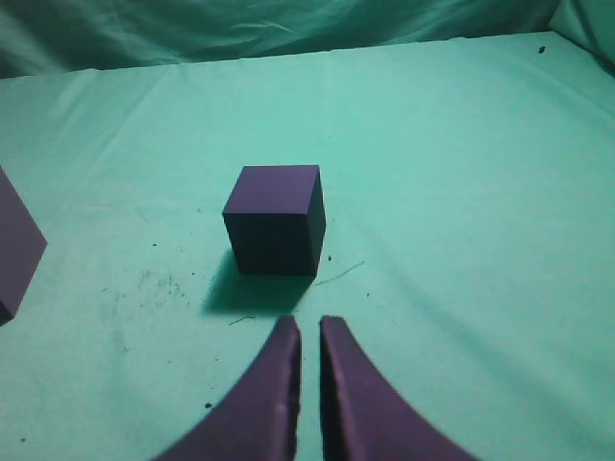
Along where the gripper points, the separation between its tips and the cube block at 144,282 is 187mm.
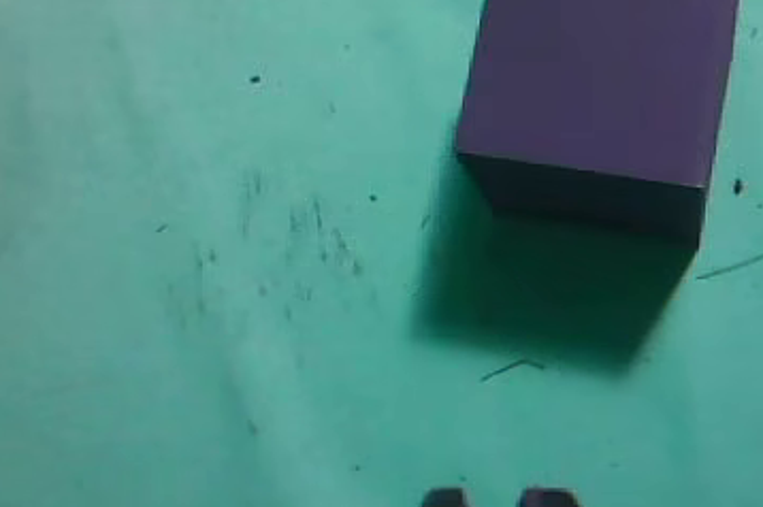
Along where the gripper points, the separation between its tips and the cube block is 128mm.
